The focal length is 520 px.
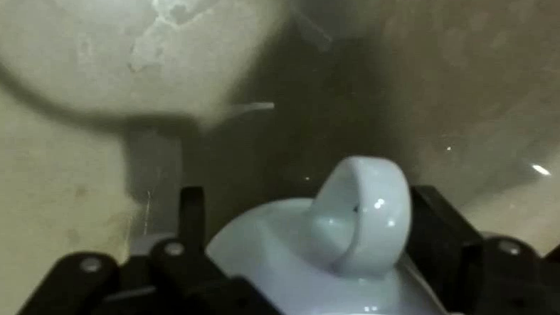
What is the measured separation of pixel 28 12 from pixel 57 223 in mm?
76

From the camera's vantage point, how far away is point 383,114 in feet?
0.608

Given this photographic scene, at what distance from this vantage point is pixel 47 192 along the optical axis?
17.9cm

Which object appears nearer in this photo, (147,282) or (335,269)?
(147,282)

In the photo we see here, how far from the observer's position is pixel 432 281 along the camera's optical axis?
0.471ft

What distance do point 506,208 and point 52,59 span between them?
172mm

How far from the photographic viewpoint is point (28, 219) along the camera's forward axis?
18.2 cm

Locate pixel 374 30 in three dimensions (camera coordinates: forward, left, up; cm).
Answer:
(17.3, -3.0, 4.0)

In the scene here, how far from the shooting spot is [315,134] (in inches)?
7.28

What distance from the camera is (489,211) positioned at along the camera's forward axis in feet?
0.680

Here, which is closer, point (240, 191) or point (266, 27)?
point (266, 27)

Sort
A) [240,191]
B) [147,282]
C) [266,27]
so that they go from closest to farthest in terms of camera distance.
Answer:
1. [147,282]
2. [266,27]
3. [240,191]

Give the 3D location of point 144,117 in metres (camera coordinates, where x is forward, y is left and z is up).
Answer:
(0.173, 0.046, 0.014)

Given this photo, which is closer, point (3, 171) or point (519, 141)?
point (3, 171)

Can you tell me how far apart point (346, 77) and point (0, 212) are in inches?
5.21

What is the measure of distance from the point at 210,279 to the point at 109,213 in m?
0.094

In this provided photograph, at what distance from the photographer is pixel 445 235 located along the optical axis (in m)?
0.140

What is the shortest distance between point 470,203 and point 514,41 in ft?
0.196

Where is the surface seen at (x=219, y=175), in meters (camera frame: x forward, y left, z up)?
(0.187, 0.022, -0.007)

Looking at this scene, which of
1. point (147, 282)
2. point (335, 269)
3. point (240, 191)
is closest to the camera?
point (147, 282)

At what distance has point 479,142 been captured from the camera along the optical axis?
195mm

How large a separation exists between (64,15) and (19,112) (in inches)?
1.45

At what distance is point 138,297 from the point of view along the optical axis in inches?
4.34
